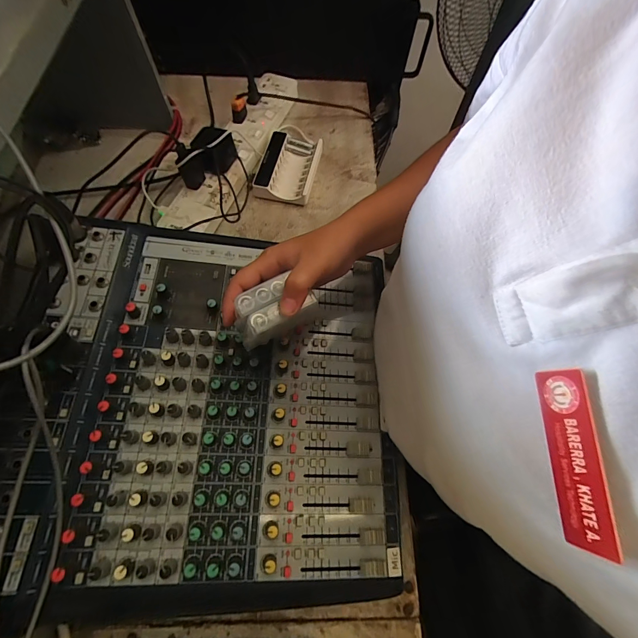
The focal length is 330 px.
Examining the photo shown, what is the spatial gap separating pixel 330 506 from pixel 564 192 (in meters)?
0.30

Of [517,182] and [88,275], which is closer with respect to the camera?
[517,182]

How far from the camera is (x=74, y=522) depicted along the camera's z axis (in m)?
0.28

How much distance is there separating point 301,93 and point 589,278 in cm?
61.3

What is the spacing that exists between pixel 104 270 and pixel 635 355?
16.55 inches

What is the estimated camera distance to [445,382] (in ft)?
0.62

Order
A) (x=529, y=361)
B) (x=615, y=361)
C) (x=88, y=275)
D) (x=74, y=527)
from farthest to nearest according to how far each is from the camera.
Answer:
(x=88, y=275)
(x=74, y=527)
(x=529, y=361)
(x=615, y=361)

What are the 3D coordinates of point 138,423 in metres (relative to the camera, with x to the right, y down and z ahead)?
(-0.170, 0.099, 0.313)

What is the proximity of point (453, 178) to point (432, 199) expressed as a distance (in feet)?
0.06

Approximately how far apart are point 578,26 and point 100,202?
57.7 centimetres

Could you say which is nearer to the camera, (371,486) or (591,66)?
(591,66)

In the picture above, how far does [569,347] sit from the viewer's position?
0.14 m

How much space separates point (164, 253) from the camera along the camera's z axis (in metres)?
0.39

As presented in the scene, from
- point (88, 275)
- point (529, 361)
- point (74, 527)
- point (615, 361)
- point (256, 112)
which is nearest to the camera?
point (615, 361)

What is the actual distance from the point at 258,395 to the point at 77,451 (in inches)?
6.44

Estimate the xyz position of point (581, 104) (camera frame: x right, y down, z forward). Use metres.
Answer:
(0.115, -0.094, 0.147)

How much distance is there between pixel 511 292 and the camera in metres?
0.16

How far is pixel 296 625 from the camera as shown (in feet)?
1.03

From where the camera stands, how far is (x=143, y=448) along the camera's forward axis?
1.003 feet

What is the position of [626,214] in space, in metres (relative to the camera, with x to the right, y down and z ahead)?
(0.117, -0.040, 0.127)

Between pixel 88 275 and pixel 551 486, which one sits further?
pixel 88 275

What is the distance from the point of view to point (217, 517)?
0.968ft

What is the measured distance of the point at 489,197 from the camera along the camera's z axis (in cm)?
16.8
